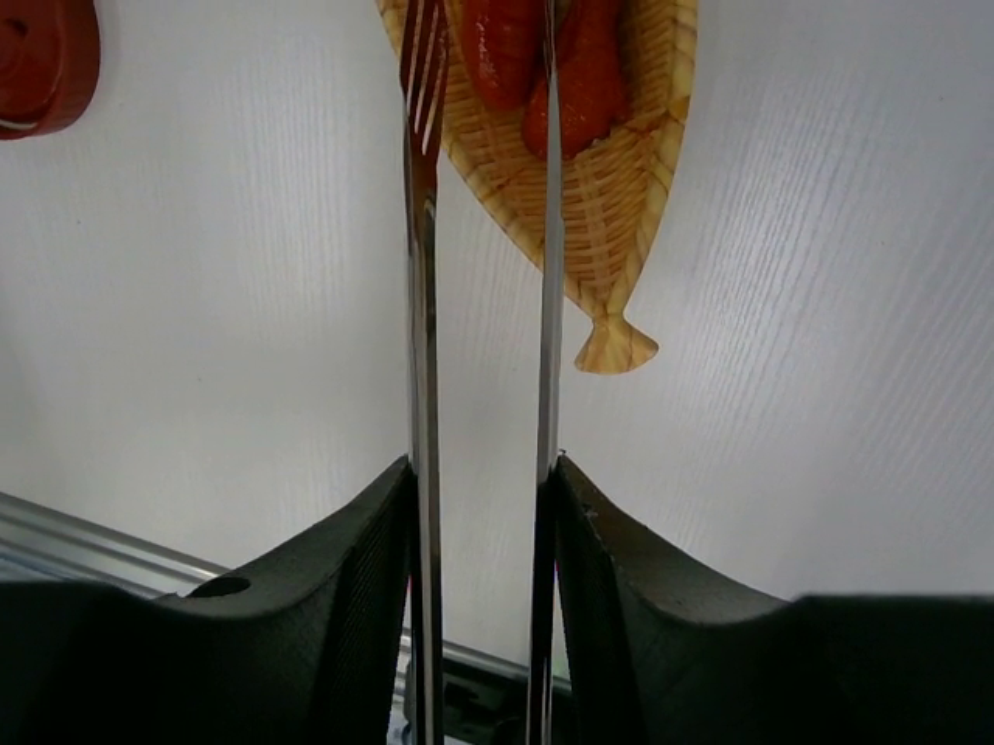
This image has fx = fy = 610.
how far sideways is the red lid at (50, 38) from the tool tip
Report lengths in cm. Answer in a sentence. Measured sideways from the fingers, the position of the red lid at (50, 38) is 20.1 cm to the left.
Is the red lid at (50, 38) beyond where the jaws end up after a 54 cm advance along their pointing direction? No
